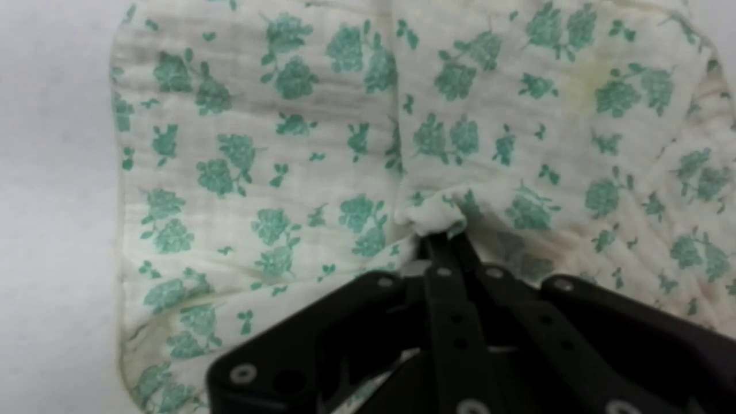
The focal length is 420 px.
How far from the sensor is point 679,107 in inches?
6.06

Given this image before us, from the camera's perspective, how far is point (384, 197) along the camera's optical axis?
0.16 m

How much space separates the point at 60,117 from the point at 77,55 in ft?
0.07

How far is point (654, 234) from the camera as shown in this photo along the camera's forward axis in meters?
0.16

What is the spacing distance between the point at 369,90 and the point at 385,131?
0.053ft

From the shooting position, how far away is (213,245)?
165 millimetres

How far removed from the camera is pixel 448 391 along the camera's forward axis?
0.238 ft

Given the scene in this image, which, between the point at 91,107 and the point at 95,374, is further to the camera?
the point at 95,374

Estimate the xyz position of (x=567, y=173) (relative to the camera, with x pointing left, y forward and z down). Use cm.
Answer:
(-7.2, 15.4, -1.3)

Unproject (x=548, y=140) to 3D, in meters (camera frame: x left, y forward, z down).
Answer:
(-0.065, 0.153, -0.025)

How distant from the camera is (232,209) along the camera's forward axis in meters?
0.16

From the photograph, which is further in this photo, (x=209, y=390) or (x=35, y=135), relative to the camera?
(x=35, y=135)

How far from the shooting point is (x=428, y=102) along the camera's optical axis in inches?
6.02

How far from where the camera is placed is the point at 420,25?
147mm

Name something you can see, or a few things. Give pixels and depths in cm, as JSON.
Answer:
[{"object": "towel", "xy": [276, 144], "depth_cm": 15.9}]

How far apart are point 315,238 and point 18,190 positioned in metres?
0.11

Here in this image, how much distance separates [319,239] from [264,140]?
0.04m
